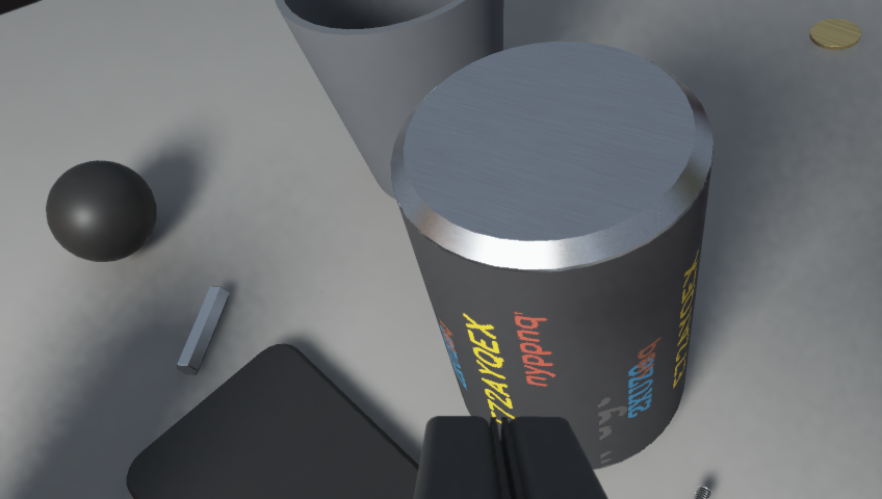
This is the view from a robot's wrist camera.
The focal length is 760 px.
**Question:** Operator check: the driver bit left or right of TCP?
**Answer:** Left

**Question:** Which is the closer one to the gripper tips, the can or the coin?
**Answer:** The can

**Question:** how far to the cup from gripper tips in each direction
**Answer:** 2.2 centimetres left, then 5.4 centimetres up, then 16.3 centimetres forward

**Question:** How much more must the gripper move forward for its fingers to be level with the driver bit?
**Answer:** About 17.9 centimetres

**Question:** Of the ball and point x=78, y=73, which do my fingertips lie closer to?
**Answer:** The ball

